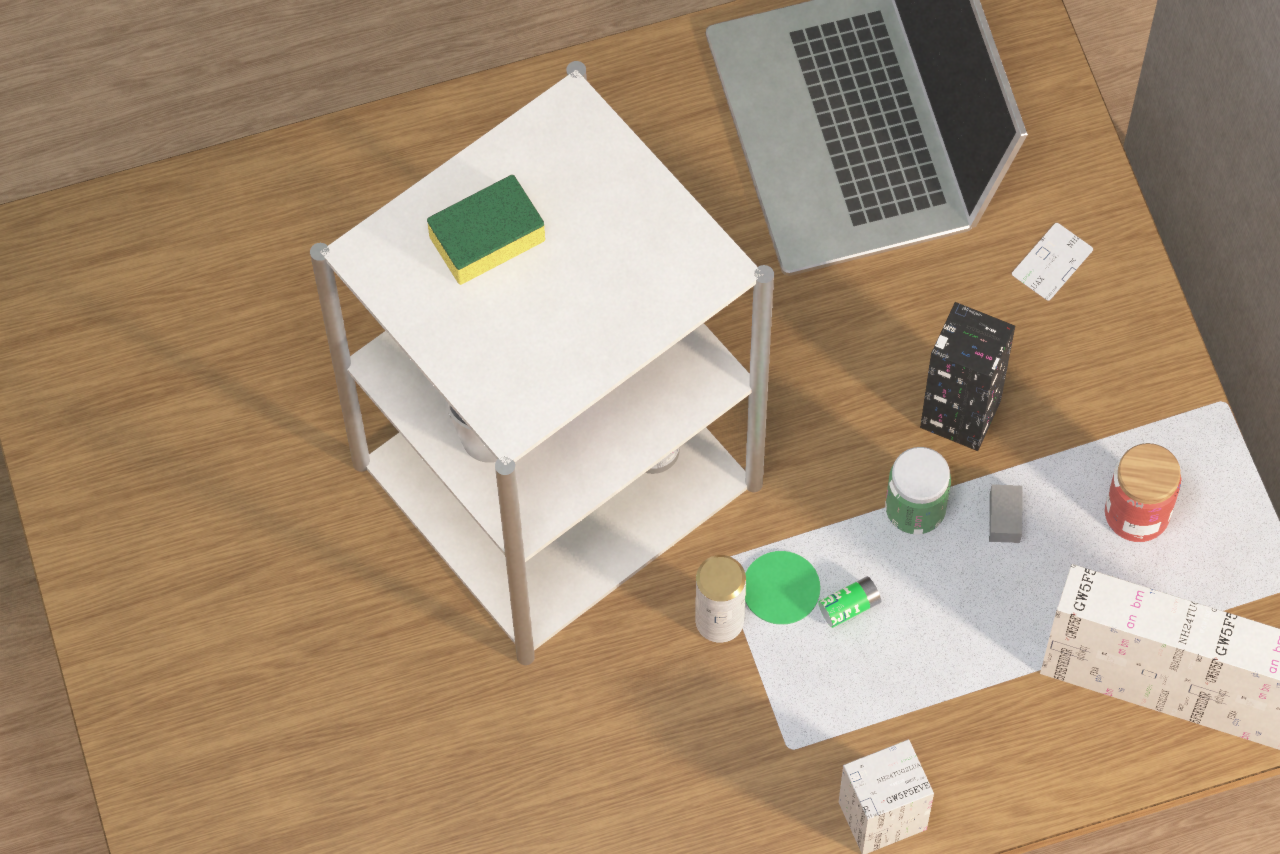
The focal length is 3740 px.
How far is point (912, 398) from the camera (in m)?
4.19
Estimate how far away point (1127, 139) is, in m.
5.09
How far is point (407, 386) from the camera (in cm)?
390.6
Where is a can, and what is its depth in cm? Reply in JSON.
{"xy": [720, 598], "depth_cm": 395.5}
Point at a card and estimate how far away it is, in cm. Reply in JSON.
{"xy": [1052, 261], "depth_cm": 425.8}
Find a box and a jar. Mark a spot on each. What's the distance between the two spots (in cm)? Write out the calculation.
Box: pixel (885, 797), depth ≈ 387.2 cm
Jar: pixel (1143, 492), depth ≈ 401.2 cm
Gap in the image plane ≈ 42.5 cm
Depth gap = 401.2 - 387.2 = 14.0 cm
Total distance = √(gap in the image plane² + depth gap²) = √(42.5² + 14.0²) = 44.7 cm
